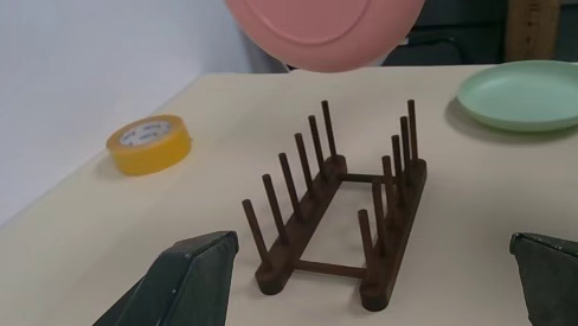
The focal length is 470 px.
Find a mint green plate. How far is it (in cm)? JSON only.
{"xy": [524, 95], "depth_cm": 61.9}
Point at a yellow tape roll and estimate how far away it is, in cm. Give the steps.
Pixel: (155, 142)
Edge pixels: (114, 159), (186, 130)
Apparent size = √((186 - 114)² + (159 - 130)²) = 78 px
Real size ≈ 10.0 cm
Depth = focal length · real size / apparent size = 470 · 10.0 / 78 = 60.3 cm
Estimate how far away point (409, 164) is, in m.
0.469
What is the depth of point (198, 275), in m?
0.078
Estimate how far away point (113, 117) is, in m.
0.706
